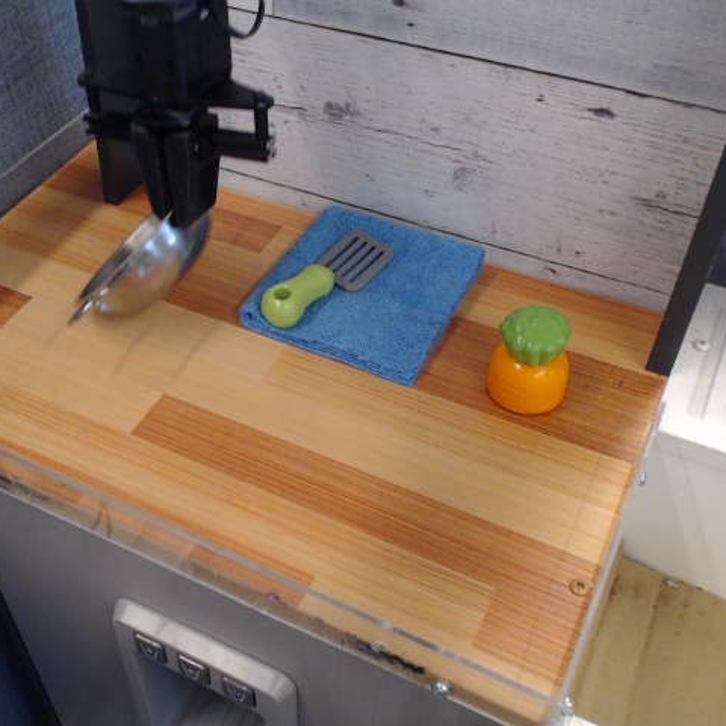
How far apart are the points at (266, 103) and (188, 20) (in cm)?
4.9
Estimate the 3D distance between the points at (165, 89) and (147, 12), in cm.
3.7
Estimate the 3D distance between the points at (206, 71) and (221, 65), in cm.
1.5
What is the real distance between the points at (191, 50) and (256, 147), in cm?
5.1
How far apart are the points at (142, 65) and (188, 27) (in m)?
0.028
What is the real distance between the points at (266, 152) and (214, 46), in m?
0.056
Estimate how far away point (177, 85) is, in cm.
41.4
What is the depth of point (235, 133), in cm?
43.0
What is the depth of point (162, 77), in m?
0.415
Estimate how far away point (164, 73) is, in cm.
41.4
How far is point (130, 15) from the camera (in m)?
0.404
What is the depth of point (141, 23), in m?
0.404
